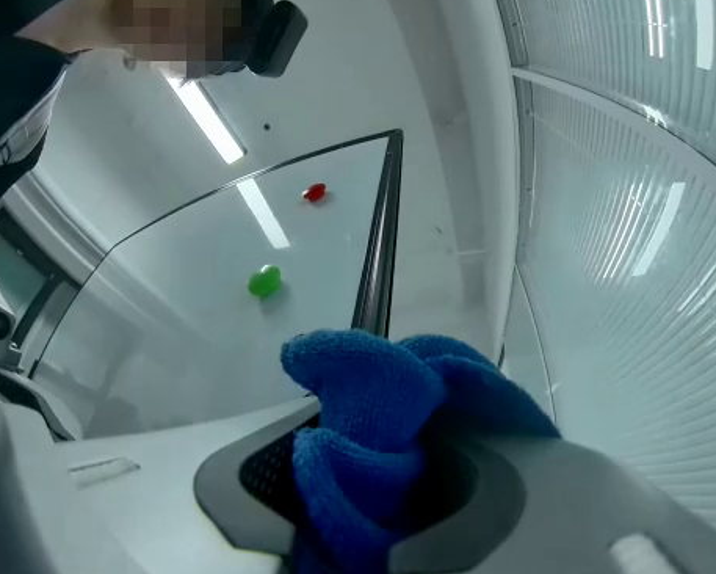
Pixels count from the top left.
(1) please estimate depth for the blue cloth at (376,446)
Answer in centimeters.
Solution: That's 7.2 centimeters.
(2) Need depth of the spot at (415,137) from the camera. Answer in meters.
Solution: Its depth is about 1.659 meters.
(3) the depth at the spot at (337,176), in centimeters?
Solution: Roughly 28.5 centimeters.
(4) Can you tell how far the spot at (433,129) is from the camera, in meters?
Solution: 1.589 meters or so.
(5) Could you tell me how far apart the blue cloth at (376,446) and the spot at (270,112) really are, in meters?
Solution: Best guess: 2.305 meters.
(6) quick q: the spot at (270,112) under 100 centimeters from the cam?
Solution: Nope.
